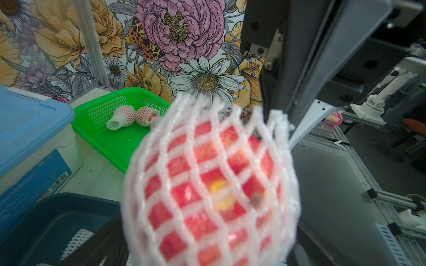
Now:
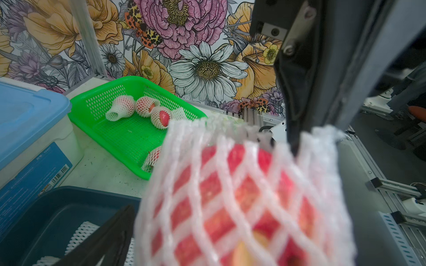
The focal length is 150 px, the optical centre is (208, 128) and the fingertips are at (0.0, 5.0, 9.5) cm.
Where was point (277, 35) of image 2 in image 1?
[262, 53]
